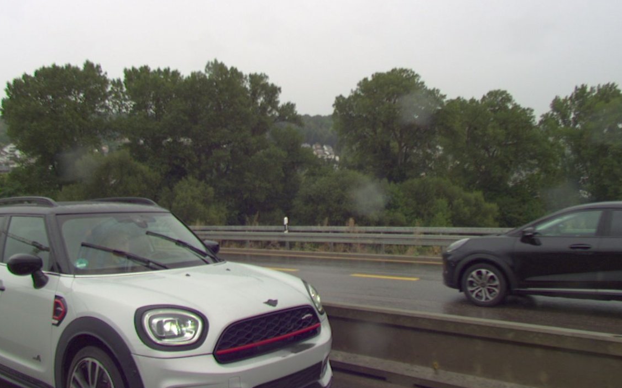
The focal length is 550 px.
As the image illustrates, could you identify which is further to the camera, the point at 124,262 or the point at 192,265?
the point at 192,265

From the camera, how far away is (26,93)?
249ft

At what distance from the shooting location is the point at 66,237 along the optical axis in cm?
545

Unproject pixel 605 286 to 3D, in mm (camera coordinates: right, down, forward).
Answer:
(3794, 1174, 7539)

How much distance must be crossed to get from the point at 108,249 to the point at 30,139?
260ft

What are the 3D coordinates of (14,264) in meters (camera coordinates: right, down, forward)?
(-2.52, 0.58, 4.47)

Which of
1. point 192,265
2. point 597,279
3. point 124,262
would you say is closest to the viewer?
point 124,262

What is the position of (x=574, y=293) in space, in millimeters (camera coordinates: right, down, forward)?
(3533, 1323, 7807)

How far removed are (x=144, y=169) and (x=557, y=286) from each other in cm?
7353

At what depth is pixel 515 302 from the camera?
27.2 ft

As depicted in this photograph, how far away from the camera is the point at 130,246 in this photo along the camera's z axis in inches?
199

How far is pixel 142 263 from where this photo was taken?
441cm

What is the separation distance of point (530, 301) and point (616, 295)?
1.04 metres

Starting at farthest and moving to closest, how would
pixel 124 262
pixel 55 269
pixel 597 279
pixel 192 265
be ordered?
pixel 597 279 → pixel 55 269 → pixel 192 265 → pixel 124 262

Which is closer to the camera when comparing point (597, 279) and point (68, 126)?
point (597, 279)

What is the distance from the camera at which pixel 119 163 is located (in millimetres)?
73750

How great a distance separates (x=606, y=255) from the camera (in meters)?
7.62

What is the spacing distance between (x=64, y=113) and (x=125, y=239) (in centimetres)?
7998

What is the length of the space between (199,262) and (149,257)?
0.53 meters

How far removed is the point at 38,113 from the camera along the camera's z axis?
2917 inches

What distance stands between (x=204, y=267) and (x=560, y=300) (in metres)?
5.42

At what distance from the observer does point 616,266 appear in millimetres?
7504
